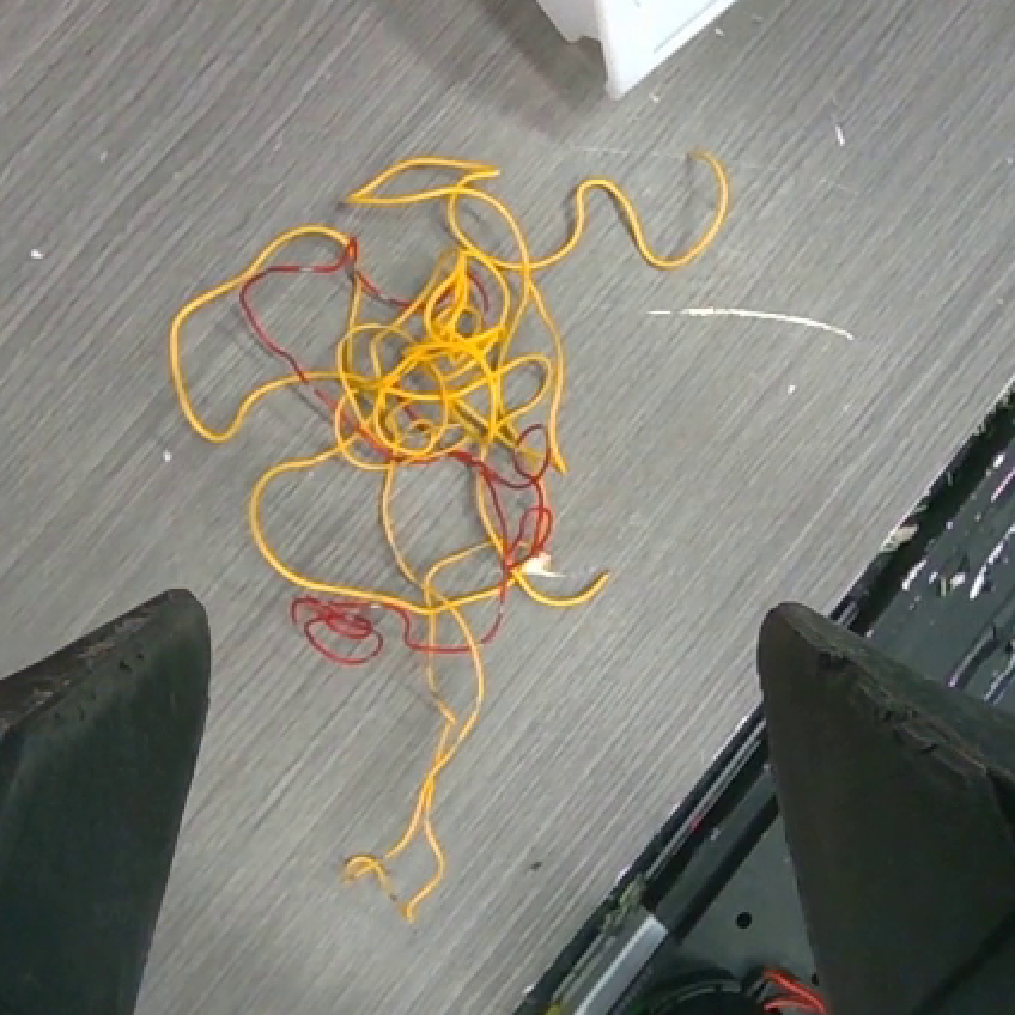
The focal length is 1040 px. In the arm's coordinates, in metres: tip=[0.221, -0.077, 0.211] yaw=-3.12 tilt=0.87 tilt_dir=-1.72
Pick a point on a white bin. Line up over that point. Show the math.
White bin: pixel (609, 20)
Going straight down, the gripper lands at: (372, 532)
Error right in the image: about 0.064 m
Error up in the image: about 0.152 m
Image right, in the arm's axes = (cos(yaw), sin(yaw)) = (cos(-3.12), sin(-3.12)) = (-1.000, -0.022)
Image up, in the arm's axes = (-sin(yaw), cos(yaw)) = (0.022, -1.000)
Move = error right * image right + error up * image up = 0.064 * (-1.000, -0.022) + 0.152 * (0.022, -1.000) = (-0.061, -0.153) m
Target = tip + move = (0.221, -0.077) + (-0.061, -0.153) = (0.160, -0.230) m
Length of the move = sqrt((-0.061)^2 + (-0.153)^2) = 0.165 m
Lined up before moving (within 0.02 m)? 0.165 >= 0.02, so no
